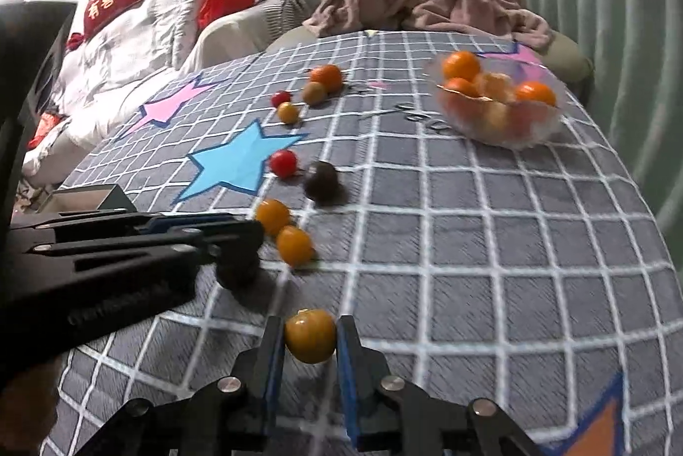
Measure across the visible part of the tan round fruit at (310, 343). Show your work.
True size ~ 2.1 cm
Edges: (309, 309), (311, 363)
Size in the image = sqrt((311 - 309)**2 + (363 - 309)**2) = 54 px
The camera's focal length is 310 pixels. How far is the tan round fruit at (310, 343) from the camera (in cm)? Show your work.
Depth = focal length * true size / size in the image = 310 * 2.1 / 54 = 12.1 cm
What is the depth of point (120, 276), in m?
0.066
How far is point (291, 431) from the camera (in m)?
0.118
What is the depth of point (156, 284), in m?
0.075
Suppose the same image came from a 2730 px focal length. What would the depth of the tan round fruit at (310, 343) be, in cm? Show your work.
Depth = focal length * true size / size in the image = 2730 * 2.1 / 54 = 106.2 cm
